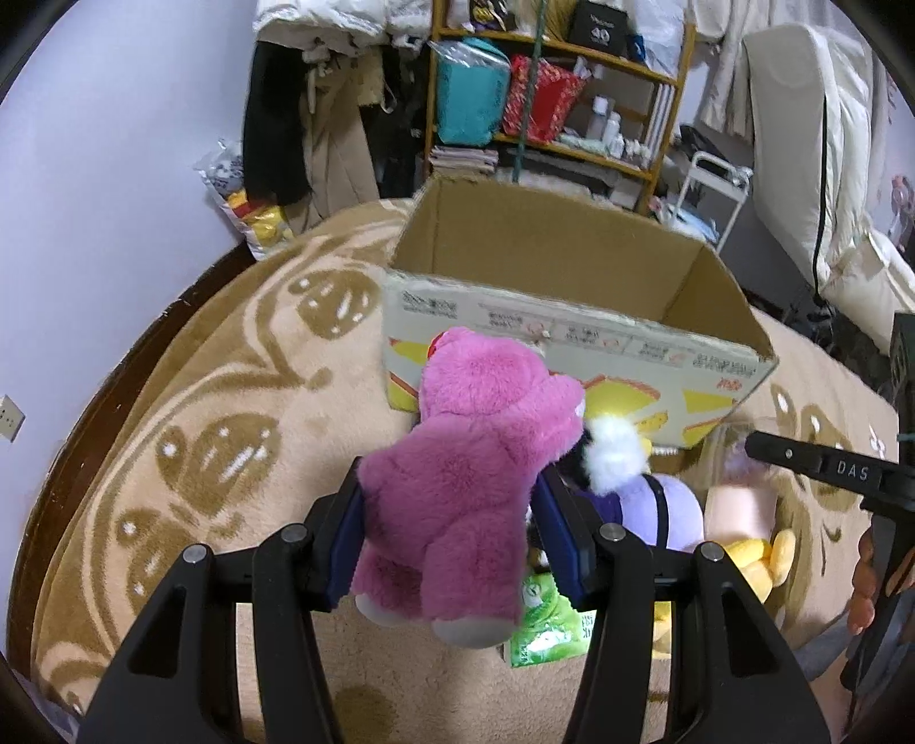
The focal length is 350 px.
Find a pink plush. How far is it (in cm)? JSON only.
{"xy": [446, 494], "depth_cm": 9.3}
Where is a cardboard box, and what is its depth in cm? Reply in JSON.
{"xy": [627, 305], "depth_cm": 30.7}
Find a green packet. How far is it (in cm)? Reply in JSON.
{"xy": [554, 631], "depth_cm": 14.1}
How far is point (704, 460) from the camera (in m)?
0.233
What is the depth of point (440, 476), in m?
0.095
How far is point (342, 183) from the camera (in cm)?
91.1
